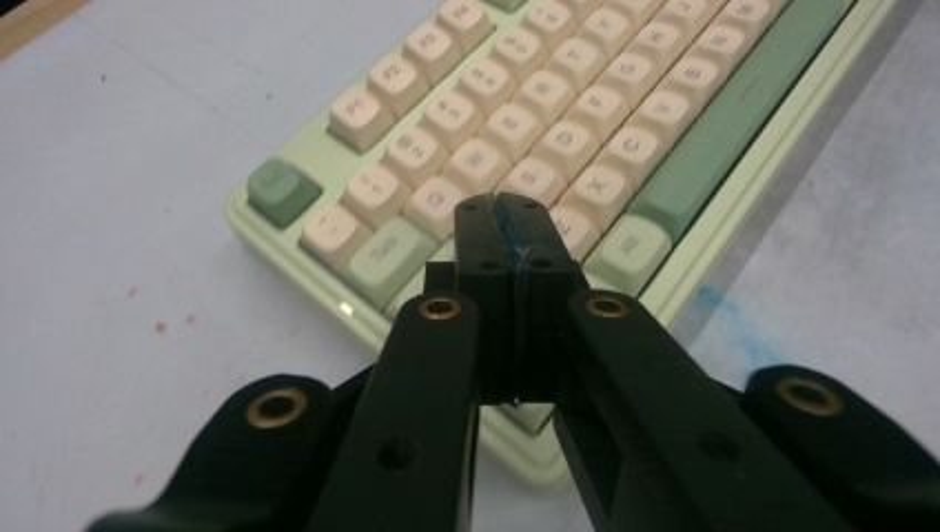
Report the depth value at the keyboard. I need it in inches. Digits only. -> 6.4
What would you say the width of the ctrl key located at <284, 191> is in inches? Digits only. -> 0.8
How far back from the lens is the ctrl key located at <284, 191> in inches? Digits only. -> 6.1
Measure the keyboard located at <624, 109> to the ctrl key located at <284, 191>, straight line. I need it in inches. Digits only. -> 4.5
